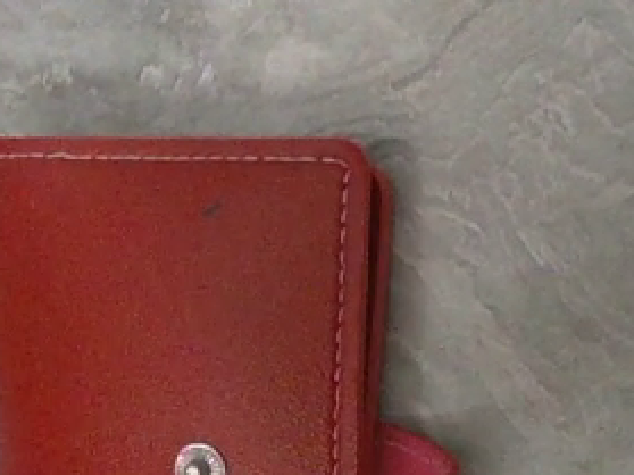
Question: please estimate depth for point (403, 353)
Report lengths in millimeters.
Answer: About 139mm

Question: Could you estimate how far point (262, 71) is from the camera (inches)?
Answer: About 5.7in

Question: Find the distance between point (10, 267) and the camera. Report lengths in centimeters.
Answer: About 15.1cm

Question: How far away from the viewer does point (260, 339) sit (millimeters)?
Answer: About 132mm

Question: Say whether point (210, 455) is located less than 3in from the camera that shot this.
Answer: Nope

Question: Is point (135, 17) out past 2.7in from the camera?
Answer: Yep

